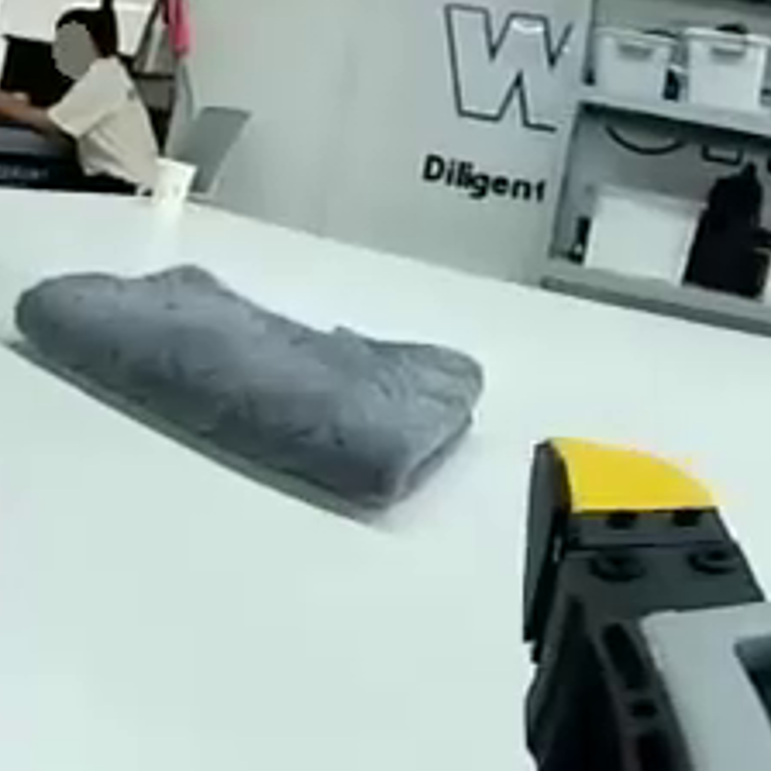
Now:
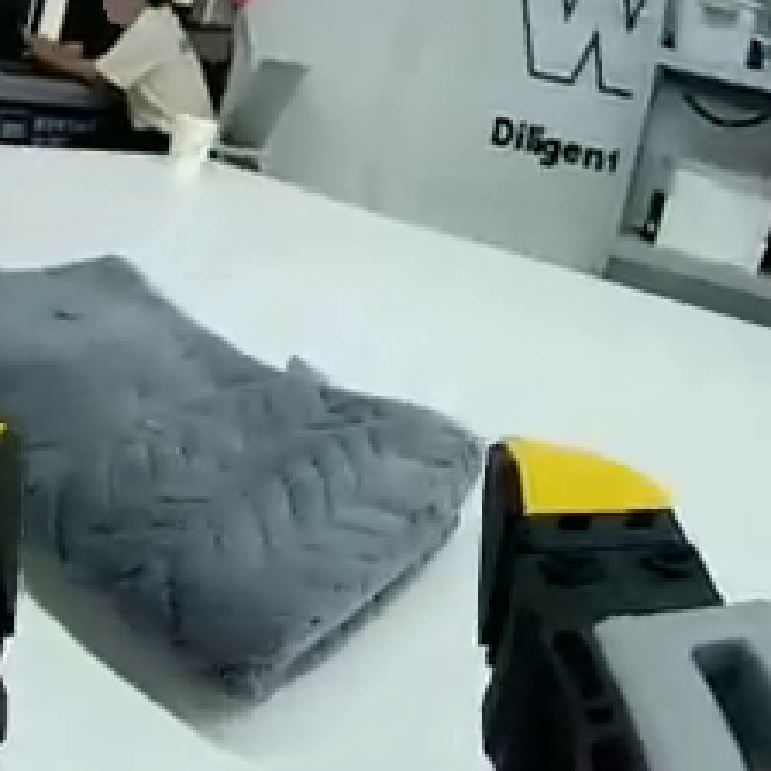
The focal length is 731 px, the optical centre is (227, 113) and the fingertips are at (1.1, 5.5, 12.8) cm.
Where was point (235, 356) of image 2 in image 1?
[295, 327]
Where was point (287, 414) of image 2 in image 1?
[350, 357]
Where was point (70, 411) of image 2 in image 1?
[191, 370]
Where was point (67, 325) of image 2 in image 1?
[174, 313]
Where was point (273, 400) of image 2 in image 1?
[328, 353]
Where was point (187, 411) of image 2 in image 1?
[266, 365]
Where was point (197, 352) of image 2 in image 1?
[266, 327]
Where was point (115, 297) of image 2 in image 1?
[199, 293]
